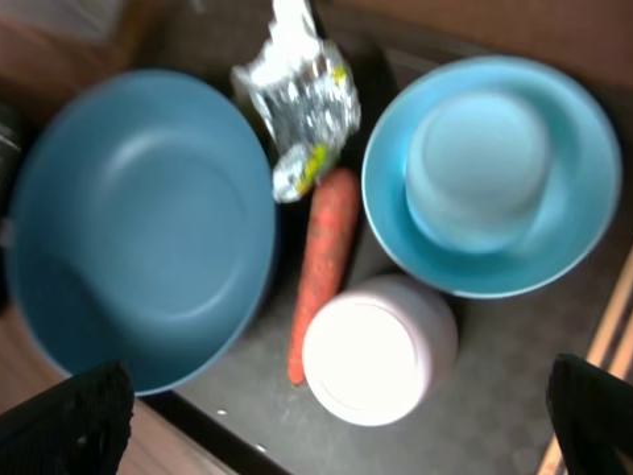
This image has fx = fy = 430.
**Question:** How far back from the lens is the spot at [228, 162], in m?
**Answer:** 0.298 m

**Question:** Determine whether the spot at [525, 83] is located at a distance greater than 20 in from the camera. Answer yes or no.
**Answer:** No

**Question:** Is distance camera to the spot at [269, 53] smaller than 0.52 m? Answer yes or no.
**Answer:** Yes

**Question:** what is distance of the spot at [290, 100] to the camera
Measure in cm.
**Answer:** 26.1 cm

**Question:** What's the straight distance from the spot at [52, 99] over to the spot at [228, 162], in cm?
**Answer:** 19.3 cm

